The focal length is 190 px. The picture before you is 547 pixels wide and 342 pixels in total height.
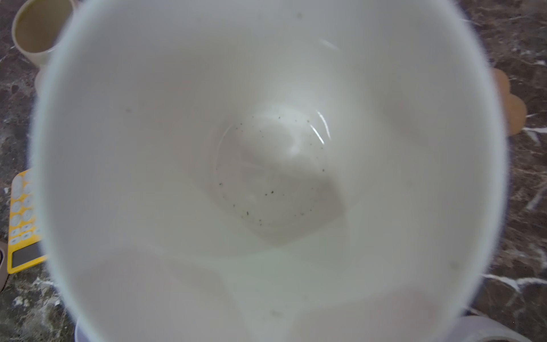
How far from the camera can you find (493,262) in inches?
8.39

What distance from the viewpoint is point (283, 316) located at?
0.211 ft

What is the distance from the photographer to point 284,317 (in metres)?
0.064

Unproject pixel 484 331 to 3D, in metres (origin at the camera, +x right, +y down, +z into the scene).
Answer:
(0.208, 0.147, 0.187)

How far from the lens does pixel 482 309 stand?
20.7cm

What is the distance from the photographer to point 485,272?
21.2 centimetres

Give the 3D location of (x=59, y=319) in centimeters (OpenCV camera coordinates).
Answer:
(-29.1, 19.1, 26.2)

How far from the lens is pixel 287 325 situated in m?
0.061

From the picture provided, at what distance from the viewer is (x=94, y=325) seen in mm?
55

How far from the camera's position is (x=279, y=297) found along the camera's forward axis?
73mm

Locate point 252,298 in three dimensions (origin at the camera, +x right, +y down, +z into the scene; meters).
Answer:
(-0.008, 0.052, 0.084)

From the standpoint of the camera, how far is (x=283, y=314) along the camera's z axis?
65 mm
